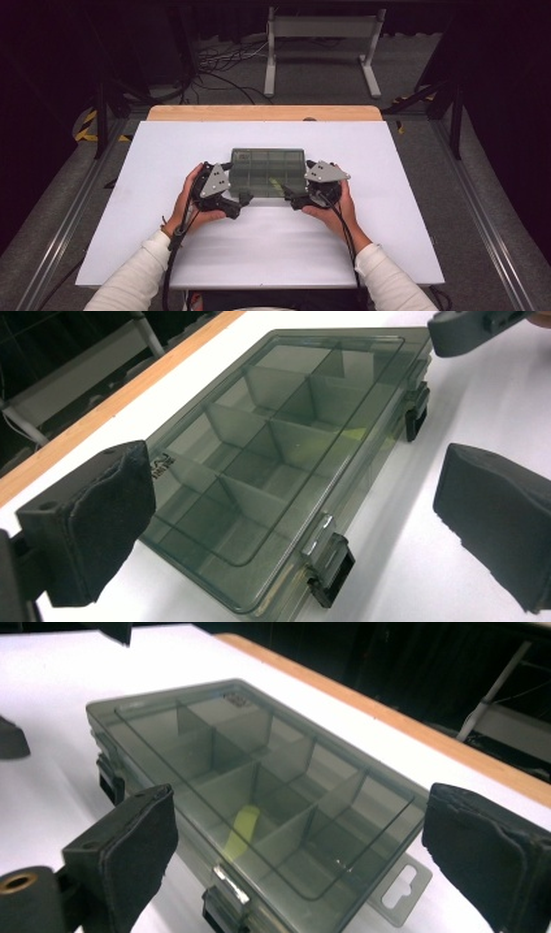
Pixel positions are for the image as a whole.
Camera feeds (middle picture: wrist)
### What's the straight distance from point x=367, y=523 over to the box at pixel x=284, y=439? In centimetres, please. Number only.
7.0

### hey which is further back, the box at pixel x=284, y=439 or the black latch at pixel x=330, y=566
box

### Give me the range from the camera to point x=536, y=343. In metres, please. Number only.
0.235

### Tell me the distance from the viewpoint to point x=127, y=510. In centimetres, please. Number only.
7.9

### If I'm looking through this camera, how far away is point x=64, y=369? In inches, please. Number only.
54.4

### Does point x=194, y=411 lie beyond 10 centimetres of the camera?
yes

